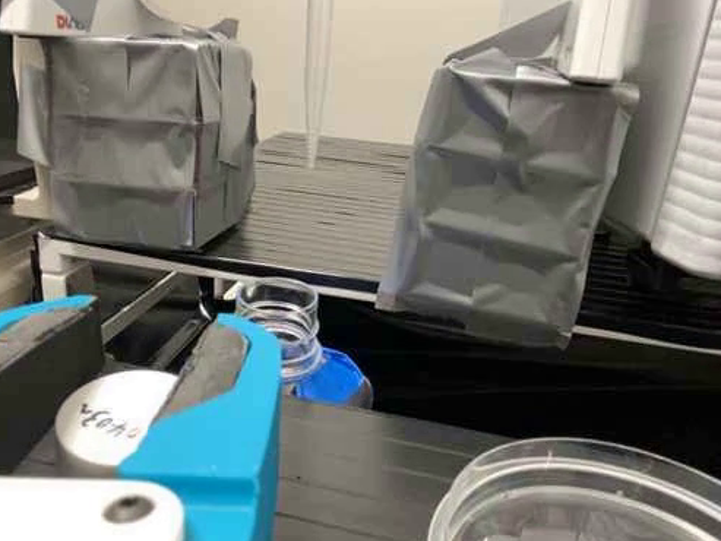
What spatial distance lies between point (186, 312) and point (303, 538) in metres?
0.440

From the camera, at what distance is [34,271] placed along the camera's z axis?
38.8 centimetres

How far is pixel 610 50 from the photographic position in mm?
262

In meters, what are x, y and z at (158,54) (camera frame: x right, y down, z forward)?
(-0.104, -0.111, 0.328)

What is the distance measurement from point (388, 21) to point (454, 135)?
53.7 cm

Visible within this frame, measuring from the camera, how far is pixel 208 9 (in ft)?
2.702

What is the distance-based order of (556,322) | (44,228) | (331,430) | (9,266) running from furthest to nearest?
(9,266) → (44,228) → (556,322) → (331,430)

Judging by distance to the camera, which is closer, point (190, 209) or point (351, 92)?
point (190, 209)

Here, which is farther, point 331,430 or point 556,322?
point 556,322

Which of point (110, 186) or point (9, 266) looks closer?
point (110, 186)

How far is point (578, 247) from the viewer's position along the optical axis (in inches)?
11.68

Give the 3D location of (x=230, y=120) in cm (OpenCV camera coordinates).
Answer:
(-7.7, -8.9, 37.5)

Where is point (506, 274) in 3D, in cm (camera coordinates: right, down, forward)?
(7.0, 0.2, 30.8)

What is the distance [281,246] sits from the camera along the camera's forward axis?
0.394m

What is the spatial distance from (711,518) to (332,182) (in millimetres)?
447

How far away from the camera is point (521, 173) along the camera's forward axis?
0.950 feet

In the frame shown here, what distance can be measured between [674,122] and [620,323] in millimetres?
104

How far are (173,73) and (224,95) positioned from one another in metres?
0.040

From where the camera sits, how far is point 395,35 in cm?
77.5

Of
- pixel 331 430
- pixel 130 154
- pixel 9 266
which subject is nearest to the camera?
pixel 331 430

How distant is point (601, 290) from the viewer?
0.371 meters

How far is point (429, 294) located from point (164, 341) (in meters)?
0.318

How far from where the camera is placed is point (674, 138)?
291mm
